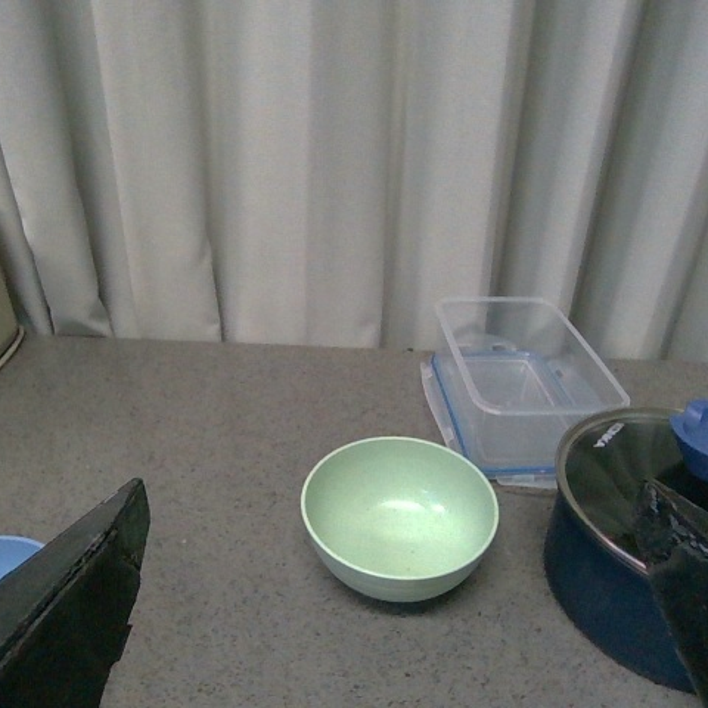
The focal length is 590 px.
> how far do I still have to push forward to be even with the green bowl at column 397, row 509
Looks like 26.4 centimeters.
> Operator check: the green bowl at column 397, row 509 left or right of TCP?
I'm going with right.
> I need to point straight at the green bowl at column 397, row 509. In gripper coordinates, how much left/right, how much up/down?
The gripper should go 4.3 centimeters right and 26.0 centimeters down.
